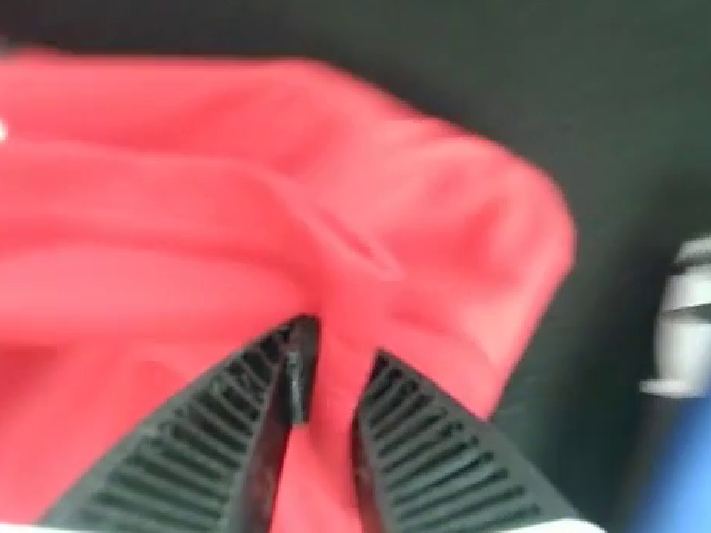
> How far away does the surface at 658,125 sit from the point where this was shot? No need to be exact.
218 mm
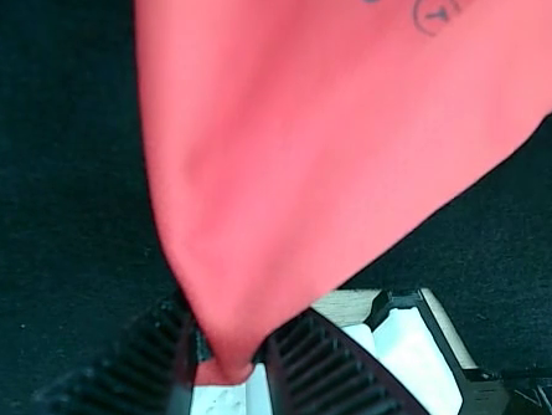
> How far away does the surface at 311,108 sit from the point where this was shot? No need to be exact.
145 mm
